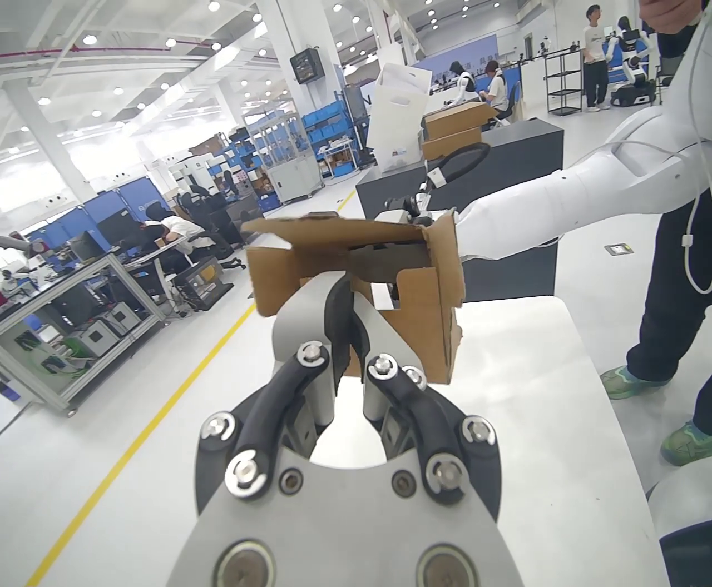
i need the depth for the spot at (237,280)
Round it.
approx. 323cm
What's the range from the camera to the spot at (351,69)? Round it.
approx. 674cm
The spot at (184,386) closer than 100cm to the lens? Return a boolean.
false
For this image, determine the depth of the spot at (632,377). Round it.
approx. 91cm
